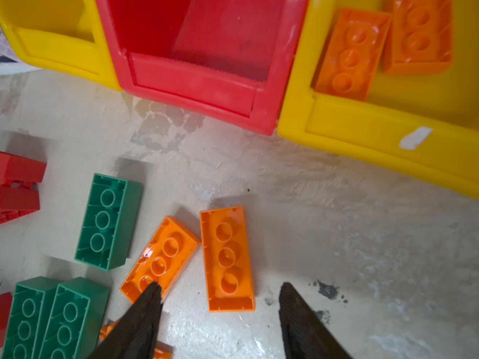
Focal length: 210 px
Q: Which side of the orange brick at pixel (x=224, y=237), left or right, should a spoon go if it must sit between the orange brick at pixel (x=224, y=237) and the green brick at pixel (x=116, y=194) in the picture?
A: left
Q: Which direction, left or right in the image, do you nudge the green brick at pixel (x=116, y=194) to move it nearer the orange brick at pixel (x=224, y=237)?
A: right
